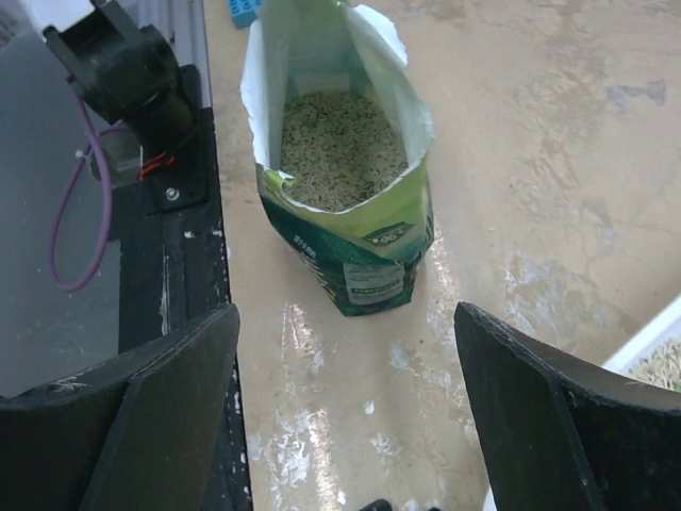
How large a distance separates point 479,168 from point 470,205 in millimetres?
42

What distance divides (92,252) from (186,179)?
0.12 m

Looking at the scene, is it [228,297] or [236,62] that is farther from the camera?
[236,62]

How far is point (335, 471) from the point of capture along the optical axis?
330 millimetres

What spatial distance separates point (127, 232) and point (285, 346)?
0.705ft

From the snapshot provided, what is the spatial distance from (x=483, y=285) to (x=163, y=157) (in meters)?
0.36

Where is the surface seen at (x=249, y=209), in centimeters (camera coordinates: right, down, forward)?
(-10.3, -5.4, 43.2)

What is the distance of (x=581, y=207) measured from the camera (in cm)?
37.9

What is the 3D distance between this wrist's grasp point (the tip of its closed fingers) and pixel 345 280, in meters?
0.12

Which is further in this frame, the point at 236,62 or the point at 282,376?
the point at 236,62

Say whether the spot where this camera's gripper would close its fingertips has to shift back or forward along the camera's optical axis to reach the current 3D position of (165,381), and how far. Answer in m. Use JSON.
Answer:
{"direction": "back", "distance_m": 0.058}

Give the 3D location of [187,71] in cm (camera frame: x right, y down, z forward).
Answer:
(-19.9, -23.4, 51.2)

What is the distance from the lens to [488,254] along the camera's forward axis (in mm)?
376

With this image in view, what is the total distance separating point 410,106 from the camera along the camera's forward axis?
17.8 cm

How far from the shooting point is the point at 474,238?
0.38m

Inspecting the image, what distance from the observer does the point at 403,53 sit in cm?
16.9

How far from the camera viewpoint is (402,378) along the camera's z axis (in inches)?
13.73

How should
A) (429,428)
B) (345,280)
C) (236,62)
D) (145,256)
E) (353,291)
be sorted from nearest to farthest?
(345,280)
(353,291)
(429,428)
(145,256)
(236,62)

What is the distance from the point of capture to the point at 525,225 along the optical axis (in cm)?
38.1

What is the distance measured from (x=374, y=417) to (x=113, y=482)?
0.951 ft

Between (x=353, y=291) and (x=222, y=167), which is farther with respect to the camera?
(x=222, y=167)

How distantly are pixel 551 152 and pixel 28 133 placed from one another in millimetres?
607

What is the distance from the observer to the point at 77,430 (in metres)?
0.06

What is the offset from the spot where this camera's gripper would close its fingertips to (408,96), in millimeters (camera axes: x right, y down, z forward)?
(26, -87, 26)

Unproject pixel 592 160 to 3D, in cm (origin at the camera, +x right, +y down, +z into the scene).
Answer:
(23.1, -9.7, 39.5)

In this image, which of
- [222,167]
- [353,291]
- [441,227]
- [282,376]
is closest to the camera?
[353,291]

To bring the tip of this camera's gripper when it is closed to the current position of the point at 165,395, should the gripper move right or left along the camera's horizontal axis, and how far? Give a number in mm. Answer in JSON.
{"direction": "left", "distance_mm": 39}
